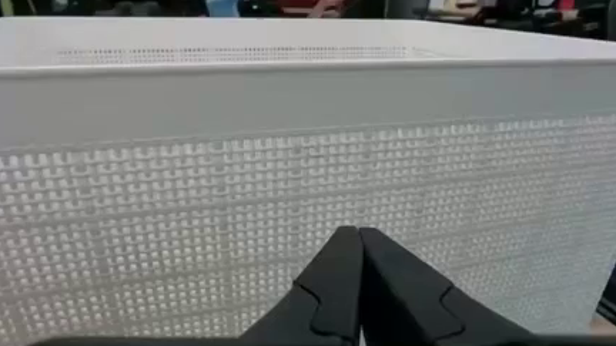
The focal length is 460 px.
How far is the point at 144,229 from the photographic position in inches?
5.68

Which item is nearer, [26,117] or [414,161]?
[26,117]

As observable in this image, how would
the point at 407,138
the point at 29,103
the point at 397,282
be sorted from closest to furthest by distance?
1. the point at 397,282
2. the point at 29,103
3. the point at 407,138

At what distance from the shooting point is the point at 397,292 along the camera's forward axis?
7.1 centimetres

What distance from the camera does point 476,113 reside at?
0.541 feet

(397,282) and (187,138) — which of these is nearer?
(397,282)

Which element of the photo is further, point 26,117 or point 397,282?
point 26,117

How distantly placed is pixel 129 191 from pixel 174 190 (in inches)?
0.51

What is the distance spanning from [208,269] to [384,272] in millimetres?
91

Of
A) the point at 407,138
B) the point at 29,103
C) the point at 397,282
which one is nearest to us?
the point at 397,282

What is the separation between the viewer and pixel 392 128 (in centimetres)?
15.7

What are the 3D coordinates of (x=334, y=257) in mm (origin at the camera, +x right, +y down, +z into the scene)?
(5, 16, 86)

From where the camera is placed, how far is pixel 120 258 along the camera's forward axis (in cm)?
14.6

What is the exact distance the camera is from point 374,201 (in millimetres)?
166

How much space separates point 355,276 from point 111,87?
8.7 cm

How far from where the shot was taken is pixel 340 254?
3.45 inches

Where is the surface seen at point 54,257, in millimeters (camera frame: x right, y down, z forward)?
(-76, 25, 140)

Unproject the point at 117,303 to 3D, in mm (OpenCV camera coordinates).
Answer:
(-62, 43, 152)

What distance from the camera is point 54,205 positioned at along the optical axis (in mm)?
134

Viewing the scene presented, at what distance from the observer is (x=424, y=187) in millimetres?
171

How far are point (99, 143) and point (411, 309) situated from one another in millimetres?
101

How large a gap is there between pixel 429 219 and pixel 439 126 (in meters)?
0.038
